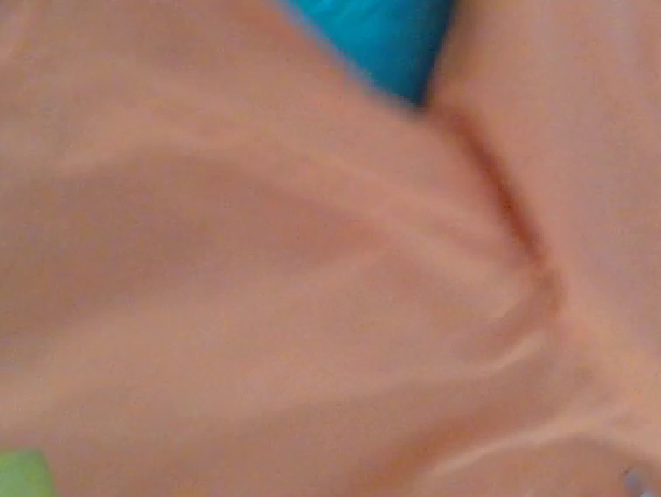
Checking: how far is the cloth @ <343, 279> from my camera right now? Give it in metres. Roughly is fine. 0.27
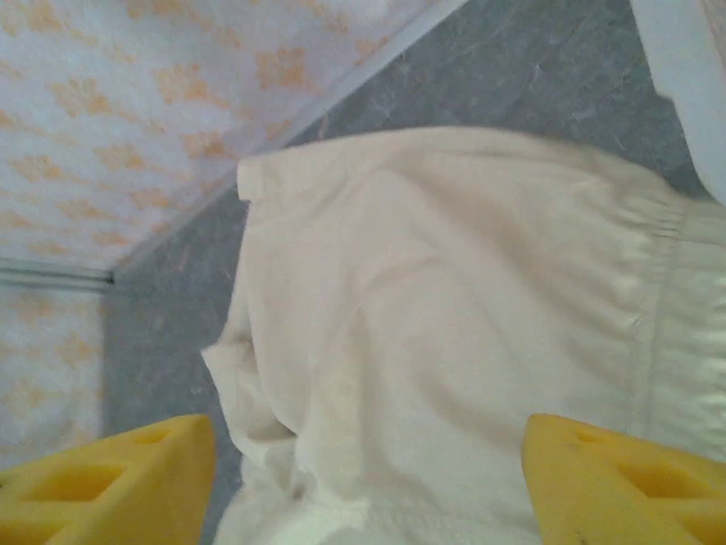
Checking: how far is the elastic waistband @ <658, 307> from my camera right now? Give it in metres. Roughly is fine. 0.21
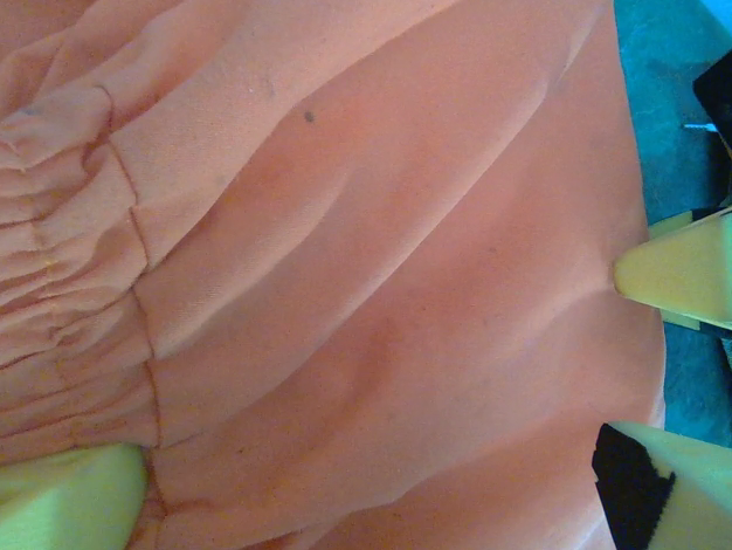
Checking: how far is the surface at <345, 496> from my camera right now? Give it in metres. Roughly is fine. 0.10
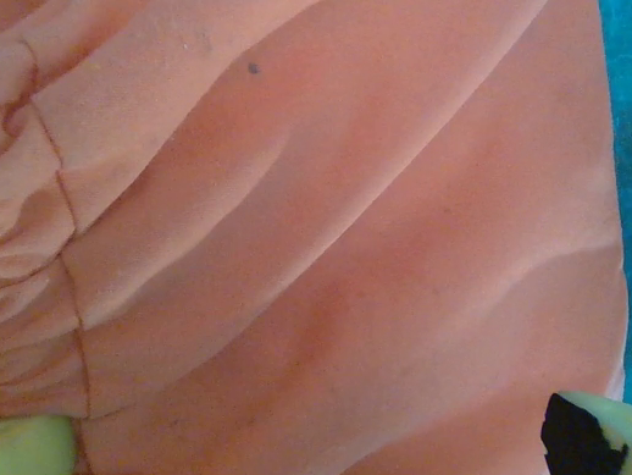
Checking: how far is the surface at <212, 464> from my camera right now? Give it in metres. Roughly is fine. 0.10
